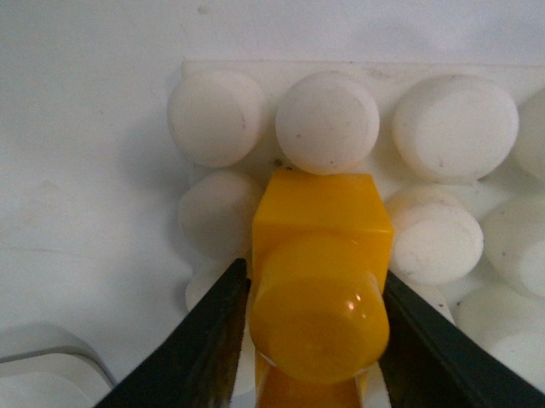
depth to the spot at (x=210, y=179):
9.7 centimeters.
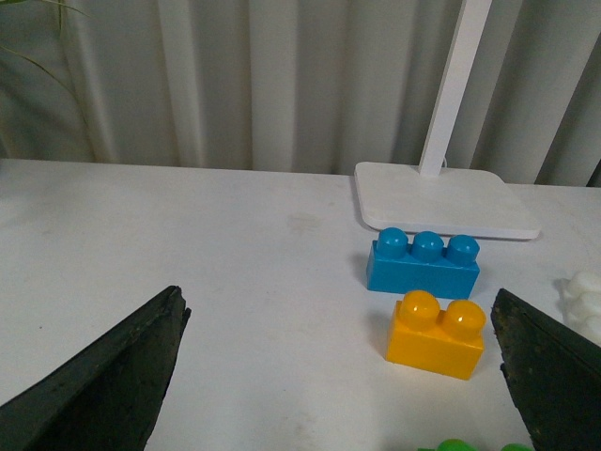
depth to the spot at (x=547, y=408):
8.0 centimeters.
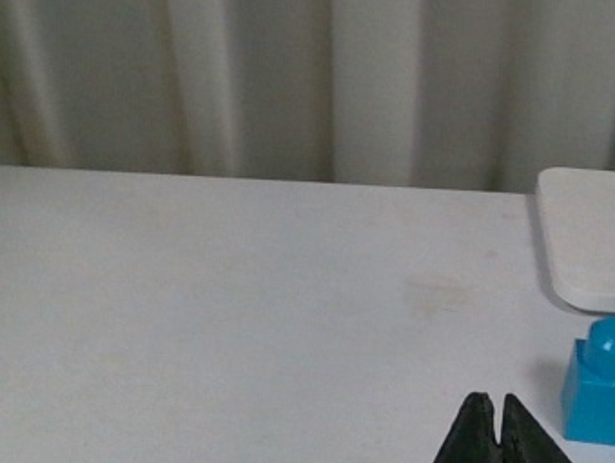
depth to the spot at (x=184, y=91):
61.9 centimeters.
